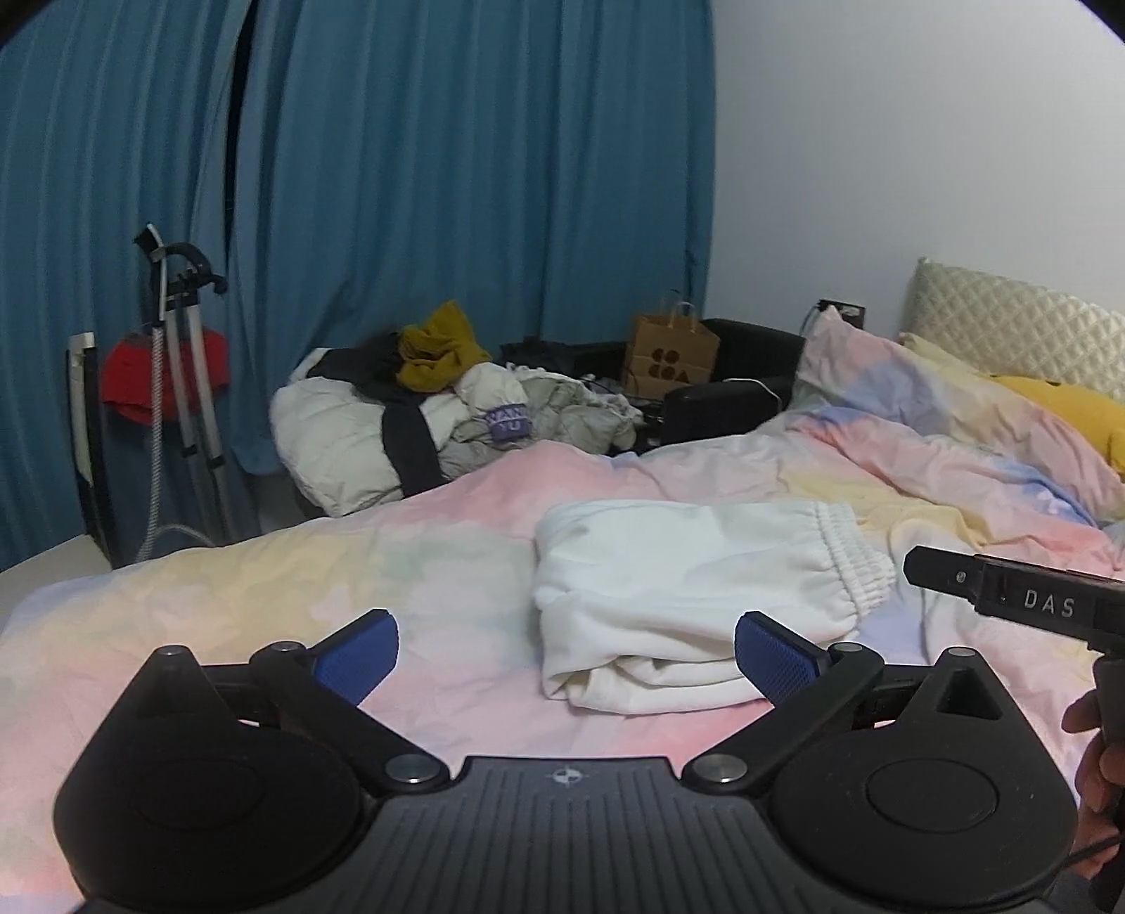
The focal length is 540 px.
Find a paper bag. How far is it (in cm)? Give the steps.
Location: (669, 353)
Edges: (628, 346), (715, 363)
Span in pixels = √((715 − 628)² + (363 − 346)²) = 89 px
True span ≈ 30.6 cm
Depth = focal length × true span ÷ span in pixels = 540 × 30.6 ÷ 89 = 185.7 cm
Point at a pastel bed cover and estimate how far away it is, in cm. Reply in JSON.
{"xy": [935, 455], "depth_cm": 83.7}
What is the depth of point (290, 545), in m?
0.604
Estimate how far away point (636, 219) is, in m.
1.794
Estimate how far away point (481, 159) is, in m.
1.452
